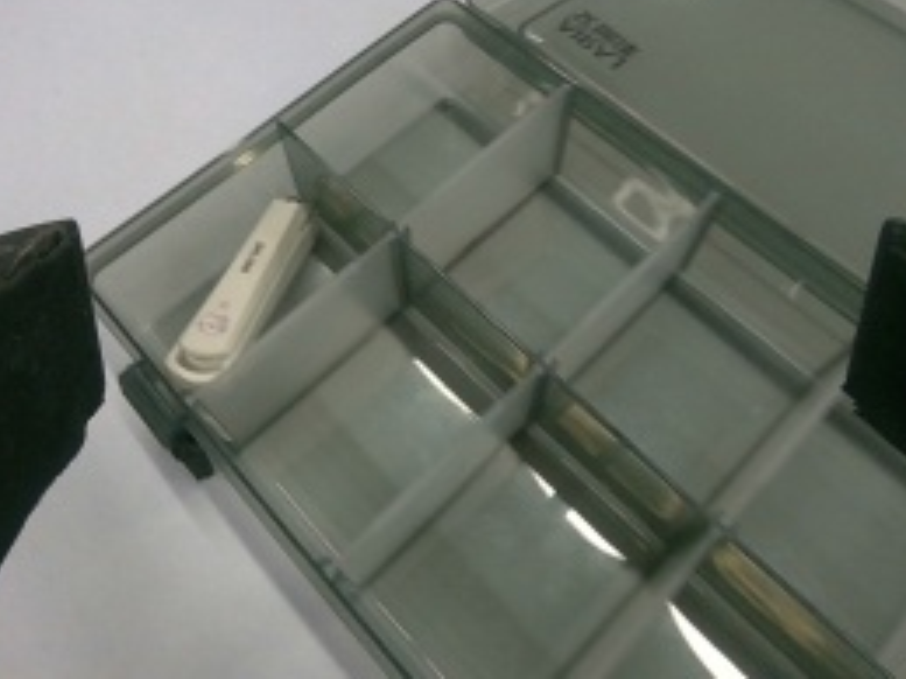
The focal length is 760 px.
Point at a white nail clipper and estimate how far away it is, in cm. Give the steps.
Location: (257, 278)
Edge pixels: (221, 280), (271, 314)
Size in pixels = √((271 - 221)² + (314 - 280)²) = 60 px
Physical size ≈ 1.5 cm
Distance = focal length × physical size / size in pixels = 760 × 1.5 / 60 = 19.0 cm
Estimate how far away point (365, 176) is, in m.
0.241
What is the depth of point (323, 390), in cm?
20.9
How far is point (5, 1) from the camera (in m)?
0.292
